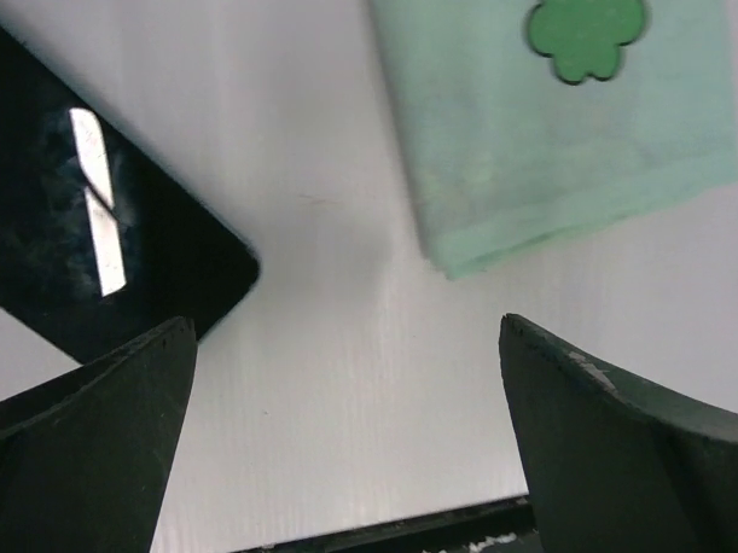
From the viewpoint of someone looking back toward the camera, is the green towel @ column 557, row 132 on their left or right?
Left

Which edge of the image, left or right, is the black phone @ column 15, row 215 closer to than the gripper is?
Left

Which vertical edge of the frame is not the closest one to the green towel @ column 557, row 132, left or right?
Left

